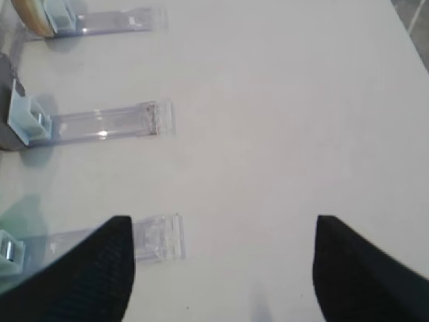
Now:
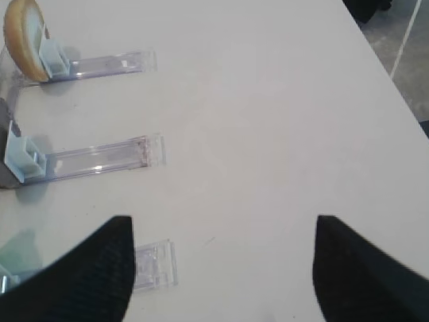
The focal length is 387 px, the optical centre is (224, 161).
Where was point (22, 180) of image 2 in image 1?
[27, 143]
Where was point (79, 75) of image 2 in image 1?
[84, 31]
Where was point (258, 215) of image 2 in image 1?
[269, 192]
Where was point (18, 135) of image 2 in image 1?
[22, 94]
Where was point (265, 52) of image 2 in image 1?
[284, 15]
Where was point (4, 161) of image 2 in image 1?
[8, 123]
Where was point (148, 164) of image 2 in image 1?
[156, 132]
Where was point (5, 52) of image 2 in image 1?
[7, 1]
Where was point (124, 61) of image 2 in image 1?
[131, 18]
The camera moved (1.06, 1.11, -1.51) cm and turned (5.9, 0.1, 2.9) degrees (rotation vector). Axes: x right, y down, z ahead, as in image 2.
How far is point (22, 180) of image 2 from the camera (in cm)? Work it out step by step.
In image 1: (27, 143)
Lens distortion: small
Without the rotation = (27, 143) rotated by (-5.9, -0.1, -2.9) degrees = (26, 193)
Shift in y = 193 - 180 = 13 px
Pixels from centre = 193 - 161 = 32 px
Depth = (focal length * move down - pixels from centre * move ahead) / shift = (387 * 1.11 - 32 * (-1.51)) / 13 = (429.57 - (-48.32)) / 13 = 477.89 / 13 = 36.8 cm
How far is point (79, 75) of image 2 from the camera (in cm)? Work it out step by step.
In image 1: (84, 31)
Lens distortion: small
Without the rotation = (84, 31) rotated by (-5.9, -0.1, -2.9) degrees = (82, 81)
Shift in y = 81 - 75 = 6 px, too small to triangulate
Depth by eye ≈ 48.2 cm
